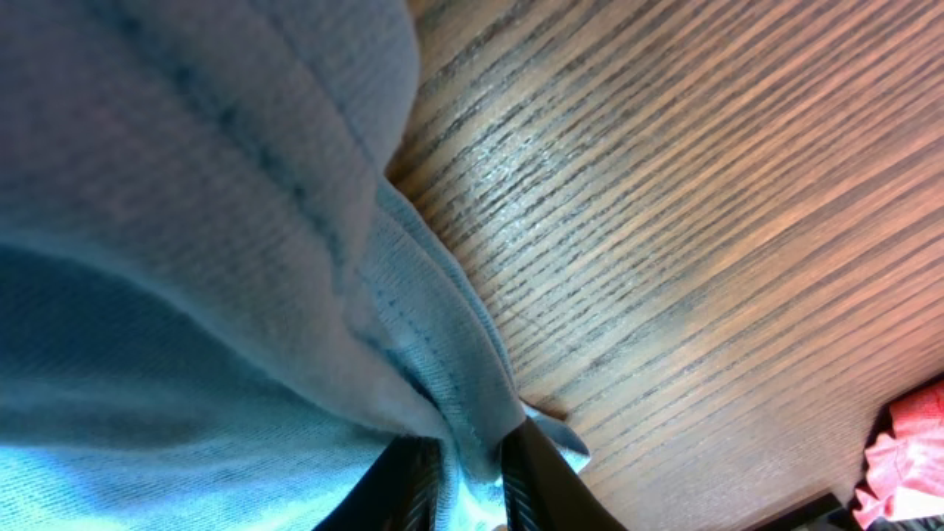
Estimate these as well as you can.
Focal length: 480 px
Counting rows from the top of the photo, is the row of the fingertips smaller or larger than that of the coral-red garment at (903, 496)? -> smaller
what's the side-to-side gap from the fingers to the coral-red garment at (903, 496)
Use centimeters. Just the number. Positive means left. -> -20.8
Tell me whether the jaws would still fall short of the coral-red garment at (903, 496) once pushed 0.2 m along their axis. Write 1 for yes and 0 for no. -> 0
